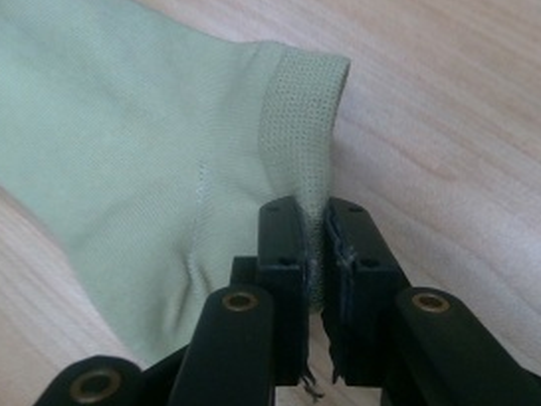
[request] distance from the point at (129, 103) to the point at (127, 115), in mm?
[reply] 4 millimeters
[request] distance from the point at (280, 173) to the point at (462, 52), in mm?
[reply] 85 millimeters
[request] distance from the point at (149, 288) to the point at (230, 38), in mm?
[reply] 92 millimeters
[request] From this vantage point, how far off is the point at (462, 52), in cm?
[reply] 14.2 centimeters
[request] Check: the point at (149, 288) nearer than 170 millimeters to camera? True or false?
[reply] true
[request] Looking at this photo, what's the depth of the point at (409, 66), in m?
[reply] 0.143 meters
